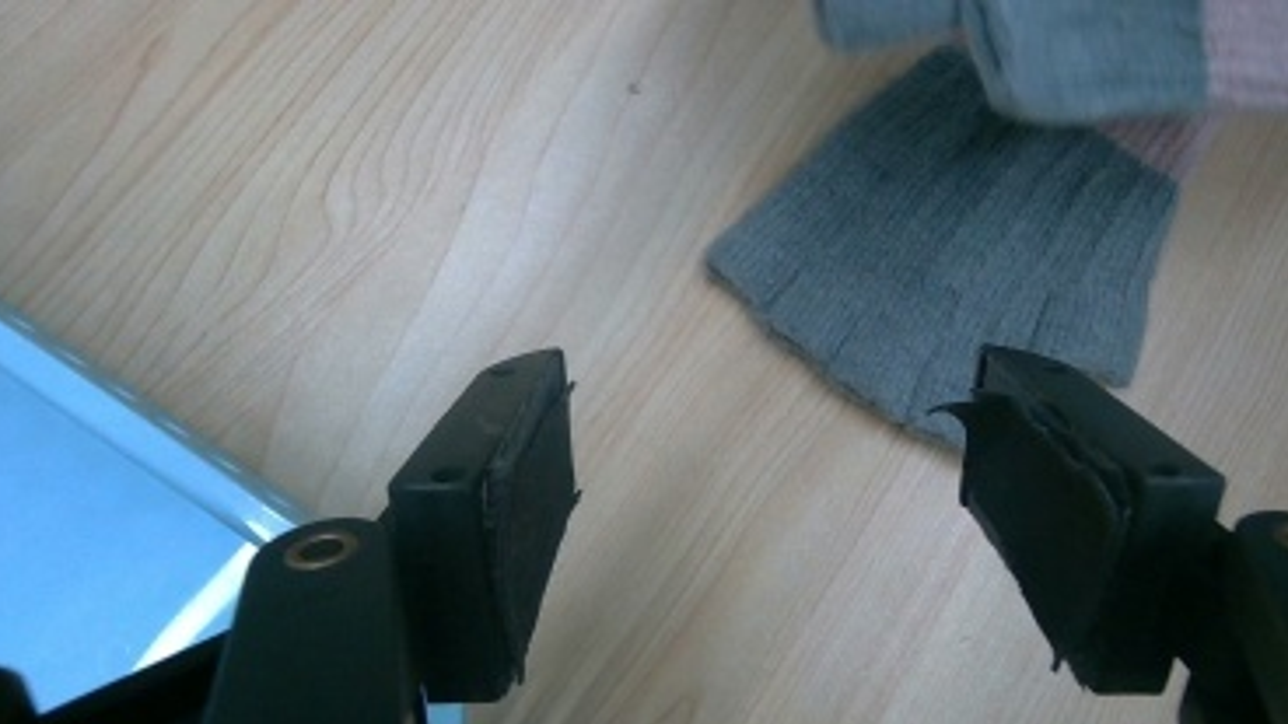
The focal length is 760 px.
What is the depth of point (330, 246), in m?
0.206
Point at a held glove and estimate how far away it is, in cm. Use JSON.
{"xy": [1100, 43], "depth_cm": 15.2}
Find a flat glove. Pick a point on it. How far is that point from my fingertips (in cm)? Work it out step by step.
Where the fingertips would meet: at (755, 387), depth ≈ 10.8 cm
Flat glove: at (957, 264), depth ≈ 21.9 cm
Ahead = object depth − fingertip depth = 21.9 − 10.8 = 11.1 cm
Right of the fingertips ≈ 6.3 cm
Down from the fingertips ≈ -4.0 cm
Straight-line distance = √(ahead² + right² + down²) = √(11.1² + 6.3² + (-4.0)²) = 13.4 cm
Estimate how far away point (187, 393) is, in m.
0.193
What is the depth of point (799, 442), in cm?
20.3
